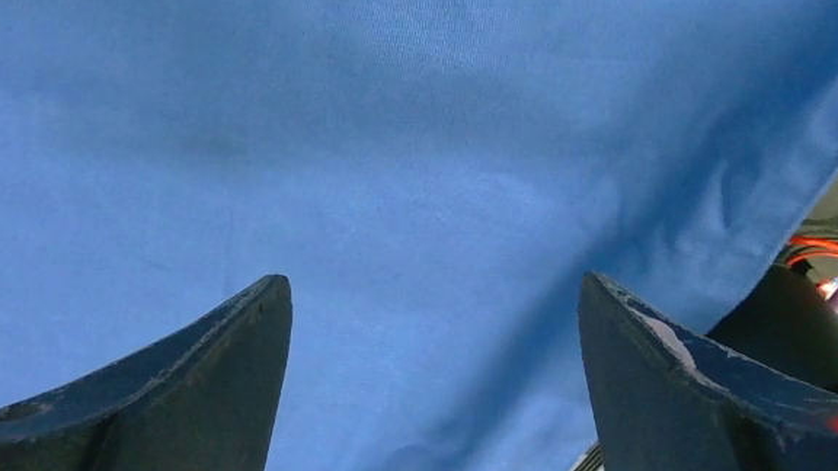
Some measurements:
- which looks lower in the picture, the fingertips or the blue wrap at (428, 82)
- The fingertips.
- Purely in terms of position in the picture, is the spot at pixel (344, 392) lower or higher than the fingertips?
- Lower.
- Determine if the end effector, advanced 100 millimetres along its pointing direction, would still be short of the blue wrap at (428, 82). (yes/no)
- No.
